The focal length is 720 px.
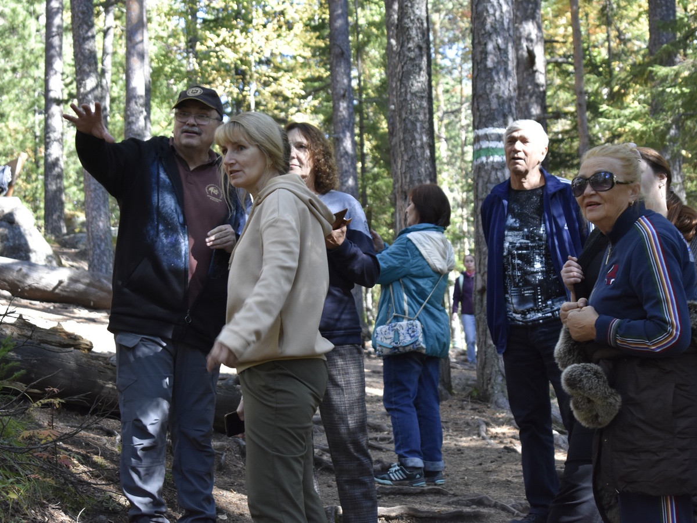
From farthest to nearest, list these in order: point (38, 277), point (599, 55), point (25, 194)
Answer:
point (25, 194) → point (599, 55) → point (38, 277)

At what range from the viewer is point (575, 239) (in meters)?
4.58

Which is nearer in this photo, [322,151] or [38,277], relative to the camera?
[322,151]

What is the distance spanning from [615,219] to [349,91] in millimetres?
14891

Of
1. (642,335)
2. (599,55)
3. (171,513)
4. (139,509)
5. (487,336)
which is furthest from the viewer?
(599,55)

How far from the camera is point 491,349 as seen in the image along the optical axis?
28.8 feet

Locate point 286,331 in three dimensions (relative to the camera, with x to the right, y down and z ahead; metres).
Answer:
(-0.25, 0.28, 2.90)

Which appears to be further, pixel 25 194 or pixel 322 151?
pixel 25 194

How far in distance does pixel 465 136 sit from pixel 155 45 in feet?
82.3

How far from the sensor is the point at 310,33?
1060 inches

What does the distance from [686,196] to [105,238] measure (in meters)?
13.4

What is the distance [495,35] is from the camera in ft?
27.7

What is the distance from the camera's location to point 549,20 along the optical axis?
1057 inches

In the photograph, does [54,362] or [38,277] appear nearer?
[54,362]

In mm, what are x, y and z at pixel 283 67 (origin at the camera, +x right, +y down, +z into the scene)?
(-2375, -7125, 26397)

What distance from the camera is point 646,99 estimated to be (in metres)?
14.7

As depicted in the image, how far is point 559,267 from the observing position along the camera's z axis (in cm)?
444

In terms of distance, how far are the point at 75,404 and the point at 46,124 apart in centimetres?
2099

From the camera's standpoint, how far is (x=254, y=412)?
2878 mm

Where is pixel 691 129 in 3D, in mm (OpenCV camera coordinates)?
(6472, -2482, 13562)

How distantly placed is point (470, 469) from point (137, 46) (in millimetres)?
11354

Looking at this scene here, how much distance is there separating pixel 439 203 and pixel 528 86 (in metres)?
8.06

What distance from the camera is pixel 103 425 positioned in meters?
5.45
